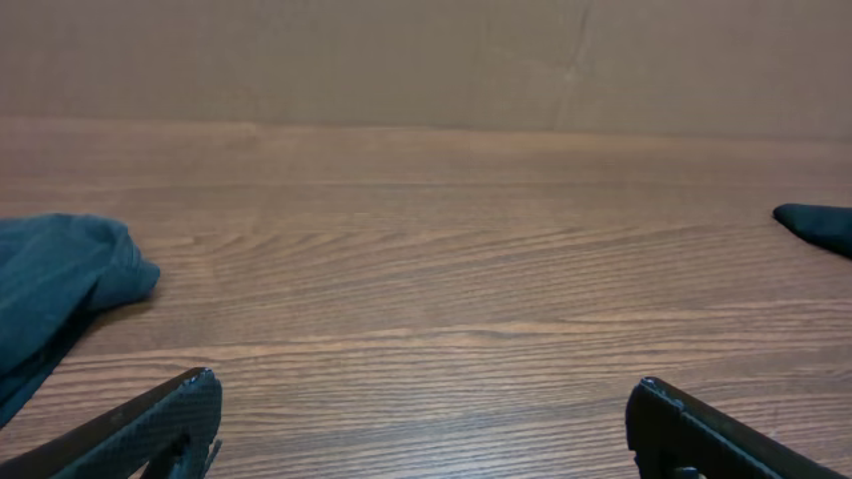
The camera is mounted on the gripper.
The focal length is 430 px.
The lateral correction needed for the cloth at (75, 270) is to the left.
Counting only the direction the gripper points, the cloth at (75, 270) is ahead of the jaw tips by 168 millimetres.
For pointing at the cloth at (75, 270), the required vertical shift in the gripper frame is down.
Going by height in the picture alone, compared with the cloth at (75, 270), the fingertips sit lower.
